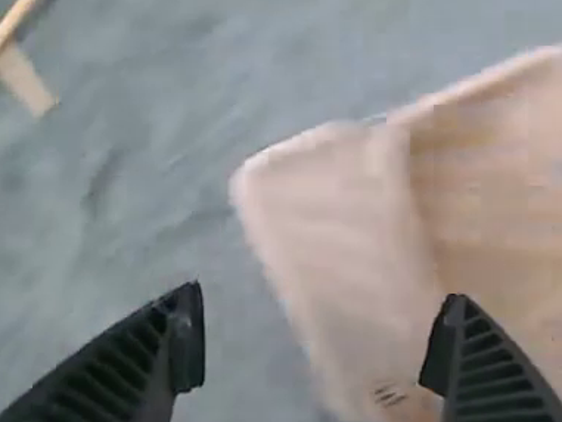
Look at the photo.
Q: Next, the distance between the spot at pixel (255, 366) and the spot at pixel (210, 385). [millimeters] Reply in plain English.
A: They're about 24 millimeters apart.
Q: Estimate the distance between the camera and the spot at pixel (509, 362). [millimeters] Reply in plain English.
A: I'd estimate 110 millimeters.
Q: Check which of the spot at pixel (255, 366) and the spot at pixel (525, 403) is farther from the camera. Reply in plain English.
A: The spot at pixel (255, 366) is deeper.
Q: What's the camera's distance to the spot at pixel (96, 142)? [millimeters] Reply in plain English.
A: Approximately 311 millimeters.
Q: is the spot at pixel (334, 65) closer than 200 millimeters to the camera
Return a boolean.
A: false
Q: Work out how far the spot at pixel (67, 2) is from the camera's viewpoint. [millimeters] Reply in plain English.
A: Approximately 305 millimeters.
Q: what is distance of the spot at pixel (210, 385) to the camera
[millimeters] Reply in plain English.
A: The spot at pixel (210, 385) sits about 321 millimeters away.
